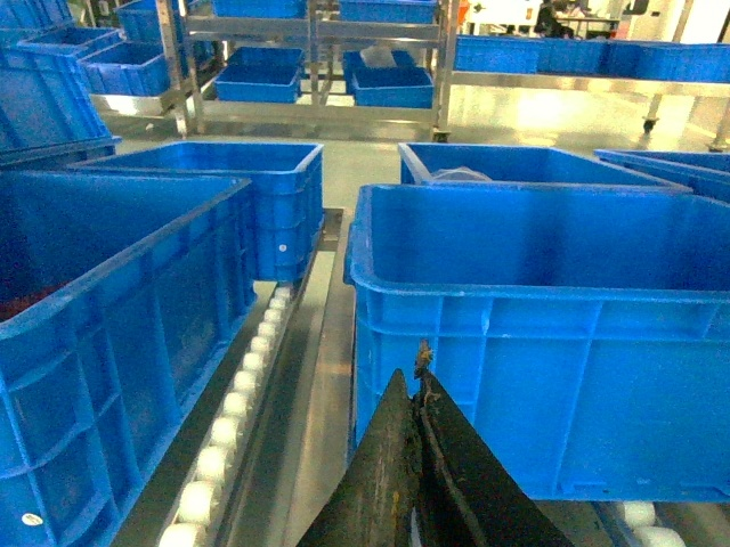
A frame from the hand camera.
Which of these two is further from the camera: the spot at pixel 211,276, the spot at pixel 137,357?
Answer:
the spot at pixel 211,276
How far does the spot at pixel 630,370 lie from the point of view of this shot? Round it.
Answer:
approx. 28 cm
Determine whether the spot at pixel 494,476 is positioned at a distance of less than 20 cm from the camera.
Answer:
yes
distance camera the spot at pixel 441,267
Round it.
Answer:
approx. 60 cm
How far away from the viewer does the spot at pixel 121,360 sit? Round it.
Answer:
approx. 30 cm
